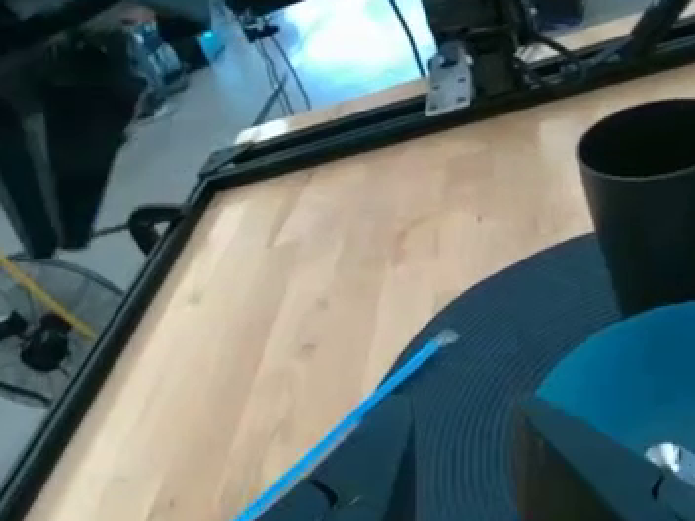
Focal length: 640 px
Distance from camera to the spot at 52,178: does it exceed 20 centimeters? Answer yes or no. Yes
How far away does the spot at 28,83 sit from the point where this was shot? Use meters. Roughly 0.261 meters
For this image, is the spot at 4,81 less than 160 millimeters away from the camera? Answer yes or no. No
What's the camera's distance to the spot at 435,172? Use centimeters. Roughly 63.8 centimeters
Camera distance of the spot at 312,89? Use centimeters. Roughly 325.1 centimeters
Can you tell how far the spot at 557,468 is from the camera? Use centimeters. Roughly 7.8 centimeters
